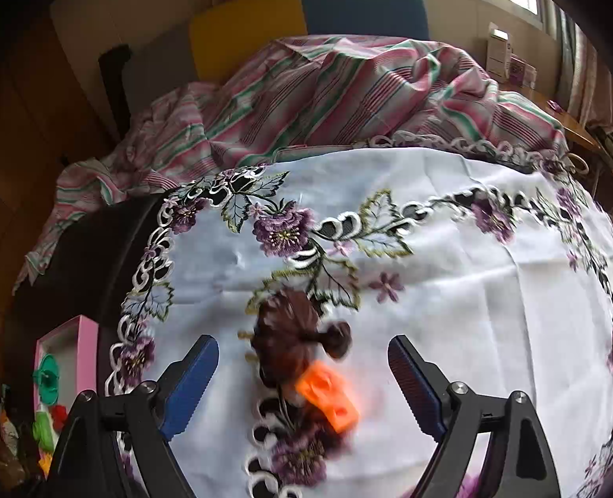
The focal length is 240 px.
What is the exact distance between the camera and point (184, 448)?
0.424 feet

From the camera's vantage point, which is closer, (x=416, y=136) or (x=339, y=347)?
(x=339, y=347)

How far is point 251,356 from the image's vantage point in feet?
0.577

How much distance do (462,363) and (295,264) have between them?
16.4 cm

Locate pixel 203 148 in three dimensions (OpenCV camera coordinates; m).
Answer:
(-0.216, -0.217, 0.453)

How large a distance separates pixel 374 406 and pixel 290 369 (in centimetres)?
7.2

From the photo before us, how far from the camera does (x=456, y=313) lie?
0.167 metres

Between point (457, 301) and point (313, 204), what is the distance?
0.565ft

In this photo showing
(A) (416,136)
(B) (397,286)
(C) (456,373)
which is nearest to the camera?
(C) (456,373)

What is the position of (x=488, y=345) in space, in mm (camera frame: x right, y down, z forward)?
(151, 75, 146)

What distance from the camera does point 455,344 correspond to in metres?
0.154

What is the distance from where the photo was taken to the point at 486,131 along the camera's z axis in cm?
26.0

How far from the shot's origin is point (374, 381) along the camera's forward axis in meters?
0.153

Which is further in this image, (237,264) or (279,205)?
(279,205)

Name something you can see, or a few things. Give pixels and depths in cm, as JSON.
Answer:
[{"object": "orange block", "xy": [328, 399], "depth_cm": 10.5}, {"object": "brown fan-shaped ornament", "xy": [291, 336], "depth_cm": 13.7}]

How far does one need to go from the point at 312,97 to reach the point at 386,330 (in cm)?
40.7

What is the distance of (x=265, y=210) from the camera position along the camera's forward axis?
0.263 m

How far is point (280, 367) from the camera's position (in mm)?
130
